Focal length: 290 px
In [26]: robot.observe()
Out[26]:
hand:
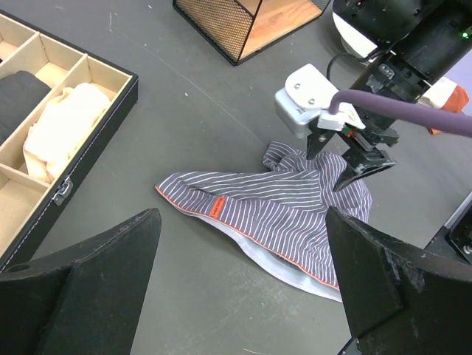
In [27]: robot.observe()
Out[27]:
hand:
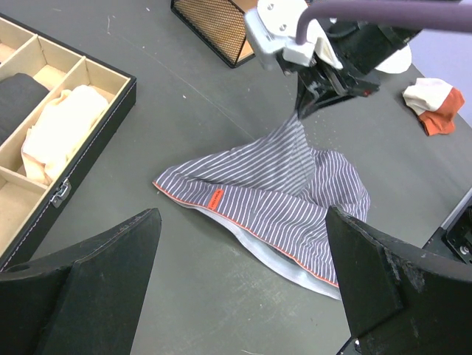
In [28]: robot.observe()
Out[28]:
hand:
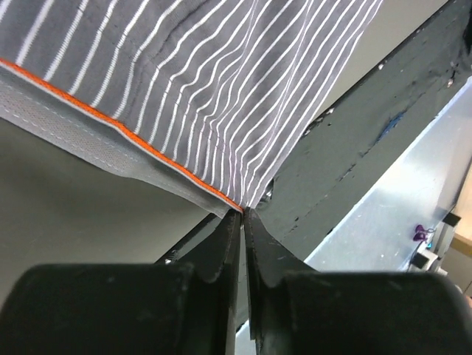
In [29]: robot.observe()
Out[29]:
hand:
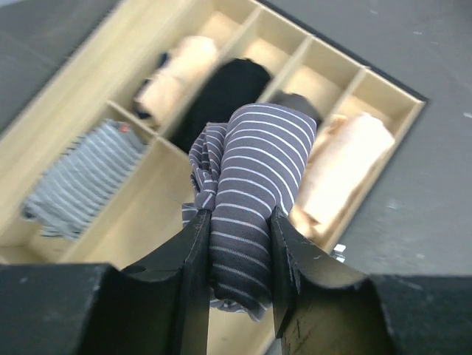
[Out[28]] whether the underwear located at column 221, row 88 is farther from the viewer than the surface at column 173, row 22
yep
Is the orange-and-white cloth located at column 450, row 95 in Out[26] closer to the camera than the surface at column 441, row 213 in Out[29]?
nope
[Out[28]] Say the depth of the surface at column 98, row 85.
roughly 8.8 centimeters
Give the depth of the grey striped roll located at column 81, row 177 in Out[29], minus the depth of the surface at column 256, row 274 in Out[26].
-12.3 centimeters
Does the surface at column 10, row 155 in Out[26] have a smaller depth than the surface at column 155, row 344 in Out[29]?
nope
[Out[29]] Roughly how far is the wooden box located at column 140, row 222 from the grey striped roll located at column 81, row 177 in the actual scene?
roughly 6.7 centimeters
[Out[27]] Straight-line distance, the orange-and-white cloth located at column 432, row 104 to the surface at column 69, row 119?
roughly 63.5 centimeters
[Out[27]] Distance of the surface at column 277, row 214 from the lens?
roughly 36.2 centimeters
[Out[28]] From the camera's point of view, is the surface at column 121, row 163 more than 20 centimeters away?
nope
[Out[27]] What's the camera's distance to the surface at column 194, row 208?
roughly 36.7 centimeters
